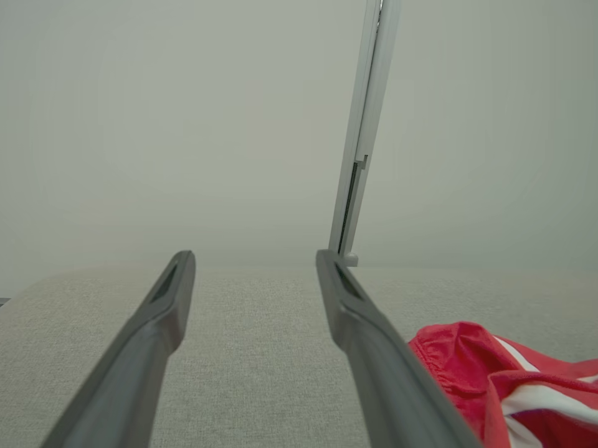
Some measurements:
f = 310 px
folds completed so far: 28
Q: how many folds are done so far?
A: 28 folds
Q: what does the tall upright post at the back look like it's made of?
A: metal, probably aluminium
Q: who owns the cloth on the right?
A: can't tell from the photo
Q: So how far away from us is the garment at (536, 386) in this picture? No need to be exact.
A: Approximately 210mm.
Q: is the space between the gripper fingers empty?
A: Yes, there's nothing held between the fingers.
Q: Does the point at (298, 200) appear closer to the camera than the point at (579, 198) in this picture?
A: Yes.
